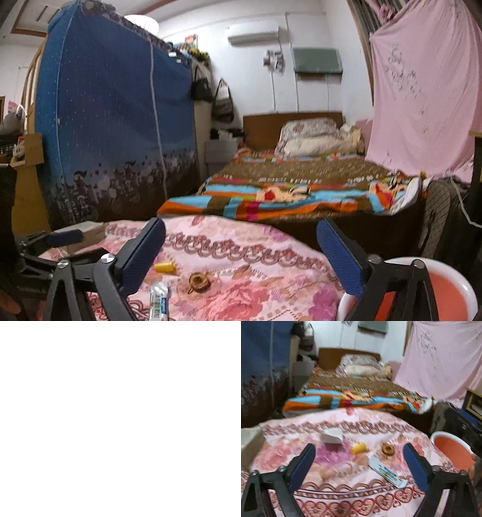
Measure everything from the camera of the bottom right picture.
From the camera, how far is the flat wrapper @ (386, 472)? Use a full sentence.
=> Seen from the camera, the flat wrapper @ (386, 472) lies at a depth of 172 millimeters.
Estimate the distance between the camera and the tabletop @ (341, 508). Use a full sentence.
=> Looking through the camera, the tabletop @ (341, 508) is about 110 millimeters away.
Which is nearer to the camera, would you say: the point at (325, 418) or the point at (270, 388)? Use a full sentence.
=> Looking at the point at (325, 418) and the point at (270, 388), the camera sits closer to the point at (325, 418).
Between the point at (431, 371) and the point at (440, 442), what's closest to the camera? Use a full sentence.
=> Looking at the point at (431, 371) and the point at (440, 442), what sits nearer the lens is the point at (440, 442).
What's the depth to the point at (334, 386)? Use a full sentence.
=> Looking through the camera, the point at (334, 386) is about 1085 millimeters away.
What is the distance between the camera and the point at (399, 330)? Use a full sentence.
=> The estimated depth of the point at (399, 330) from the camera is 1622 millimeters.
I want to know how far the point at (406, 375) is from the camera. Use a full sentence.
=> From where the picture was taken, the point at (406, 375) is about 1606 millimeters away.
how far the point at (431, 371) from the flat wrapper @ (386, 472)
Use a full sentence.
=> distance from the point at (431, 371) to the flat wrapper @ (386, 472) is roughly 1493 millimeters
